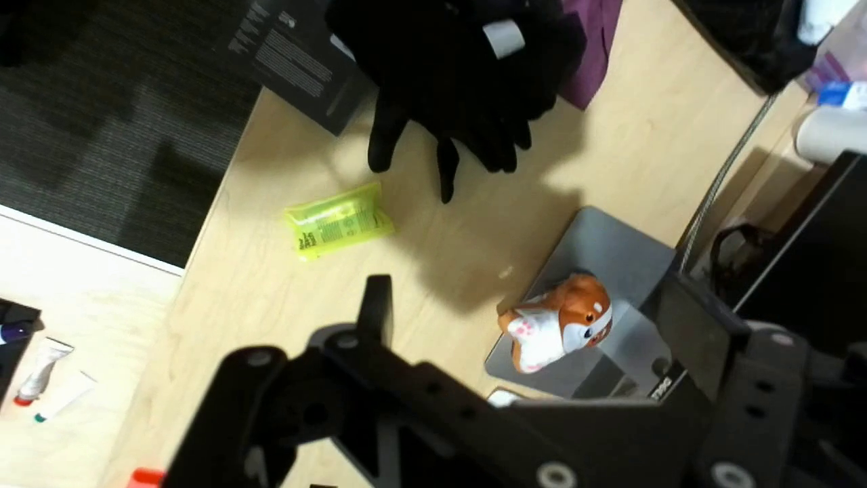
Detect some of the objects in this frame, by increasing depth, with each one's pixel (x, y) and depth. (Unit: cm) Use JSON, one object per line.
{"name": "black glove", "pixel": [435, 67], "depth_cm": 42.2}
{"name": "dark gray printed box", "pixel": [287, 47], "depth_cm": 42.6}
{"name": "purple fabric pouch", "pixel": [599, 18], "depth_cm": 46.2}
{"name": "yellow plastic packet", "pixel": [356, 215], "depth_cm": 47.6}
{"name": "black plastic bag", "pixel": [758, 38], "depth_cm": 49.3}
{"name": "brown and white dog figurine", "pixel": [577, 314], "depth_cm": 51.8}
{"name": "white tube", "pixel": [51, 350], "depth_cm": 53.3}
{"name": "white tube", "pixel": [826, 132], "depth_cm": 54.8}
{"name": "white tube", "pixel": [80, 383], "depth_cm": 56.0}
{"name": "gray metallic box", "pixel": [630, 263], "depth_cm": 59.8}

